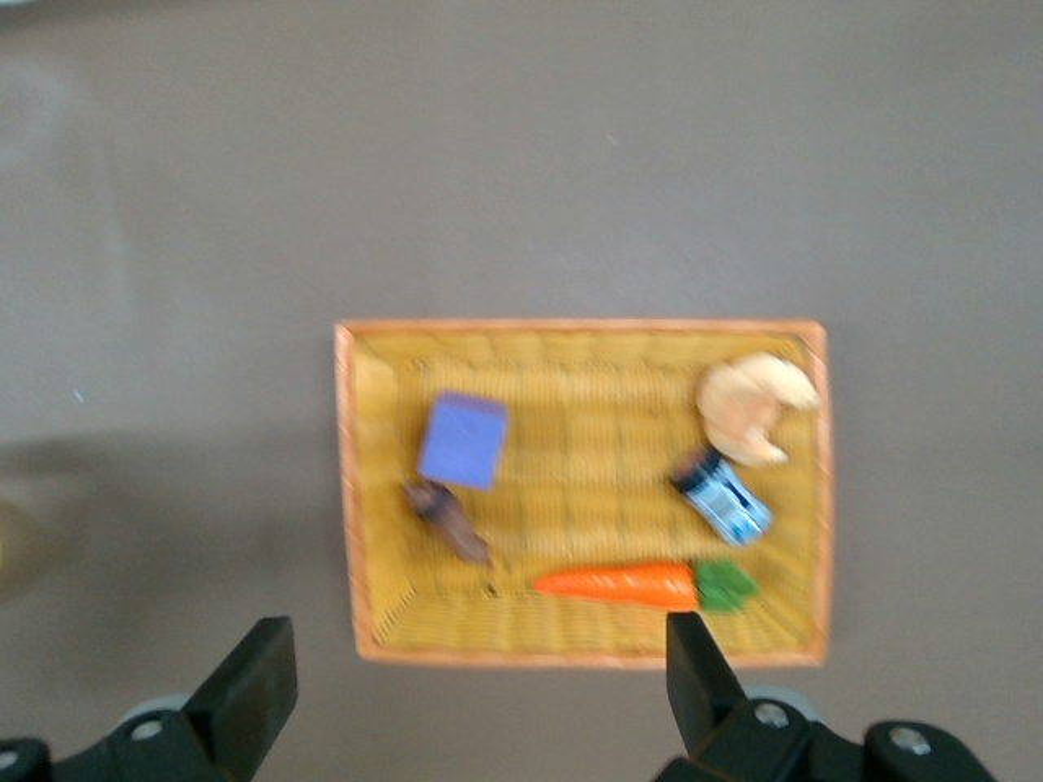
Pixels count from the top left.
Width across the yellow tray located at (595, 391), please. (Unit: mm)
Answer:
397 millimetres
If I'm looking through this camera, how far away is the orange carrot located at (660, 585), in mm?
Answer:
553 millimetres
